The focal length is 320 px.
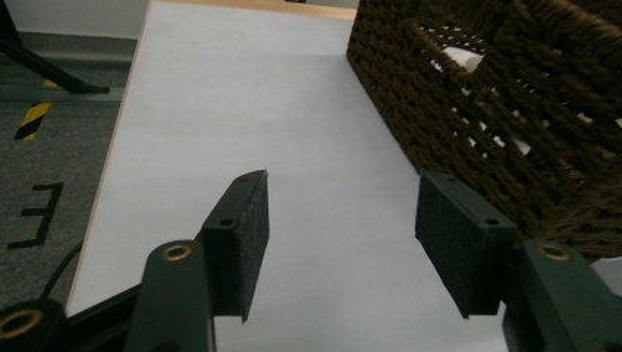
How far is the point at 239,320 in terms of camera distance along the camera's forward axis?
5.56 inches

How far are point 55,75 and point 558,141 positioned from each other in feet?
4.458

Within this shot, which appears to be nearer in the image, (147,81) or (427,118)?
(427,118)

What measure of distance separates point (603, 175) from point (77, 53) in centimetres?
163.5

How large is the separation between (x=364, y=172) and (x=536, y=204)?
10.0 centimetres

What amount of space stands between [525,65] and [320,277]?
0.141 m

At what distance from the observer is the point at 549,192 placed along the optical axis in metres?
0.146

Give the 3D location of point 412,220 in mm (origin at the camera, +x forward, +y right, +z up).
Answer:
(198, 63, -28)

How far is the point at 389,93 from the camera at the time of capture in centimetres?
25.6

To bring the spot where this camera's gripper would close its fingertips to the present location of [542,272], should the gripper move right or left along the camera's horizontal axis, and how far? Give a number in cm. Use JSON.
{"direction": "right", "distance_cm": 3.5}

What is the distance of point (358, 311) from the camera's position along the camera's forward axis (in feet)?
0.501

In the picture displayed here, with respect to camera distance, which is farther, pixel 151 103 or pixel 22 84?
pixel 22 84

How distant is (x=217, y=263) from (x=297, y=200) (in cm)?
12.0

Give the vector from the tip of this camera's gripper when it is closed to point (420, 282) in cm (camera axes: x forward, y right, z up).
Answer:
(5.6, 4.8, -4.9)

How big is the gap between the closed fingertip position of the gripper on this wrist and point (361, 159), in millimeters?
120

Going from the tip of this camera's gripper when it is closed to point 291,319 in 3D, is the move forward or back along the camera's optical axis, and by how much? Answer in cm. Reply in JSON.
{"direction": "forward", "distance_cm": 3.1}

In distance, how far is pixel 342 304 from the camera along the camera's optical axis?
154 mm

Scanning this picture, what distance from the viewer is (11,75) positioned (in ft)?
3.690

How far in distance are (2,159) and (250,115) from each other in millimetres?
1053

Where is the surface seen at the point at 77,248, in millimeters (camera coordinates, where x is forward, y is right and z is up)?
(754, -560, -173)

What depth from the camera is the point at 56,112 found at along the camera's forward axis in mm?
1050

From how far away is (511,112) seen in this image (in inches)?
6.16

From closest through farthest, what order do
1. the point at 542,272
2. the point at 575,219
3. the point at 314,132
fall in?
the point at 542,272 < the point at 575,219 < the point at 314,132

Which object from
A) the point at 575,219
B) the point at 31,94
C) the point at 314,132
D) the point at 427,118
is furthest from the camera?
the point at 31,94

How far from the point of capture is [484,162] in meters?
0.174

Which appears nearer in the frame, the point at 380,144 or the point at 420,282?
the point at 420,282

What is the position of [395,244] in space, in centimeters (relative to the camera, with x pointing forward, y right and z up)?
(18.3, 4.8, -3.9)
